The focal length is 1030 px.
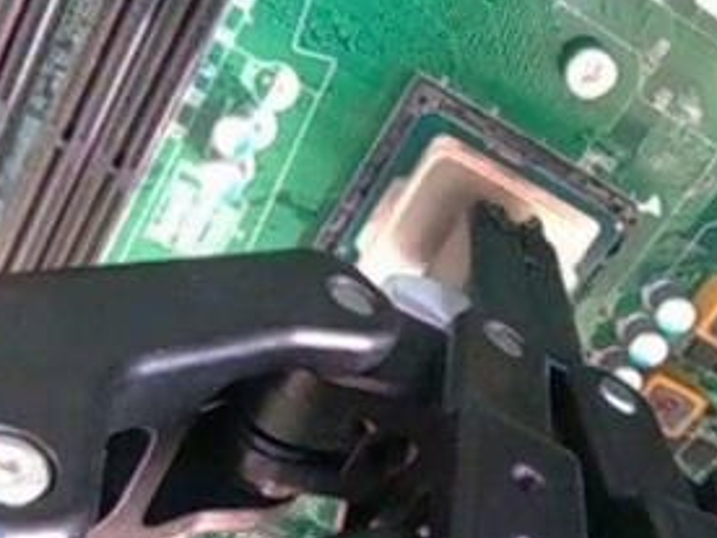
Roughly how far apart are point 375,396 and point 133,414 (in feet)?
0.093

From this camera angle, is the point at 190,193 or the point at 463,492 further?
the point at 190,193

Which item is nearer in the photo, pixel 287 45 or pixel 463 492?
pixel 463 492

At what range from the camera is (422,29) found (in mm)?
154

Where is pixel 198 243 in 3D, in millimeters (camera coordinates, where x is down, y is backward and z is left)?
(-4, -171, 26)

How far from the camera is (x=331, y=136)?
16.2cm

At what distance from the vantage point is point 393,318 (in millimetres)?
110

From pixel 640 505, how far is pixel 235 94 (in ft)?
0.302

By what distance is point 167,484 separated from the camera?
0.351 ft

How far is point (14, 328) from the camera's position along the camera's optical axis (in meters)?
0.083

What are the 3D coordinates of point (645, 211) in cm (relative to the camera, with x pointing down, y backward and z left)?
(-0.9, -16.5, -4.6)

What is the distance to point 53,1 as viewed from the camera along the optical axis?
0.493ft

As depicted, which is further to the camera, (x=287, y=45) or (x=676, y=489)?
(x=287, y=45)

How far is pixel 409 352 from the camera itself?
4.55 inches

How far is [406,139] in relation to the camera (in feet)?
0.517

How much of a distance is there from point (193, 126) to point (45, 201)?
0.026m

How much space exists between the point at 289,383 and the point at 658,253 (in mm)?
85

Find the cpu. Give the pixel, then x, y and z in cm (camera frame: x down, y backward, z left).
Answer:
(435, 214), at (-0.8, -16.1, -1.2)
